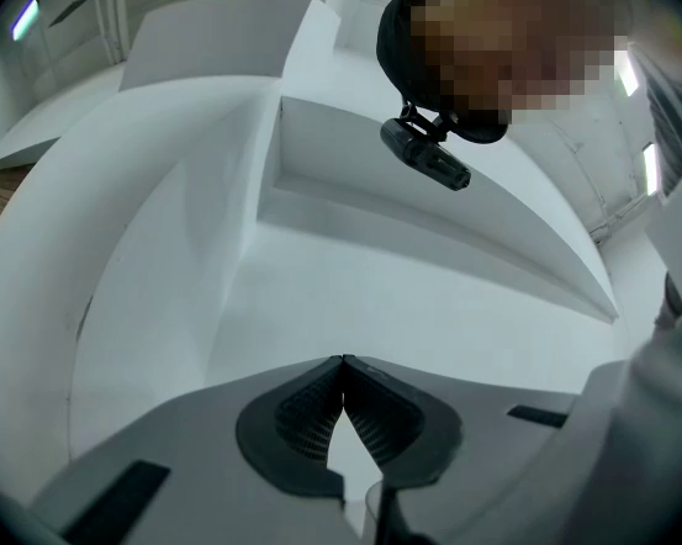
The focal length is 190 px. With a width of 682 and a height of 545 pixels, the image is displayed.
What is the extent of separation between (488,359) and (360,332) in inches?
13.78

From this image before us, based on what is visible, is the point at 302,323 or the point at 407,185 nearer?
the point at 302,323

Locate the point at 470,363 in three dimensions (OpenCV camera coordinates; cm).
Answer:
(29.3, 20.6, 35.1)

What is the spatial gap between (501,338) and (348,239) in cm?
48.6

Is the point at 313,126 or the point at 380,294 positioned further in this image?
the point at 380,294

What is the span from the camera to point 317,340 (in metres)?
0.296

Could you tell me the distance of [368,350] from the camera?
312mm

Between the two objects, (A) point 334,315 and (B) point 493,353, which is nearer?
(A) point 334,315

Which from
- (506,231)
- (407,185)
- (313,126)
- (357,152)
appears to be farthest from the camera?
(506,231)

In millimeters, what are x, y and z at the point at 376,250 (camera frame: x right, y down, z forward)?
(77, -46, 393)

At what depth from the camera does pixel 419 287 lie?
0.388 metres

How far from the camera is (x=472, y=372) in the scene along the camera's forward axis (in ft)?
1.128

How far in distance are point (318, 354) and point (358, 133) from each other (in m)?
0.373

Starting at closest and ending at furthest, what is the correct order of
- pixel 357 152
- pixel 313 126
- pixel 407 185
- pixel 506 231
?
1. pixel 313 126
2. pixel 357 152
3. pixel 407 185
4. pixel 506 231

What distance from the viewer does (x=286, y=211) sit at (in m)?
0.366

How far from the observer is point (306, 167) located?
13.32 inches

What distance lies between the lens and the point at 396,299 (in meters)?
0.365

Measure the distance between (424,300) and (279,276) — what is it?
0.299m

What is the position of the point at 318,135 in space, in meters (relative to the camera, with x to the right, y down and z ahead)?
(-0.037, -0.236, 0.275)

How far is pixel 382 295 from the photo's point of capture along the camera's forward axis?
14.15 inches

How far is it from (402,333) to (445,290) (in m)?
0.159

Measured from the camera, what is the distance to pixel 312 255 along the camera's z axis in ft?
1.146

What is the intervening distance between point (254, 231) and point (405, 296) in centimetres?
32.1
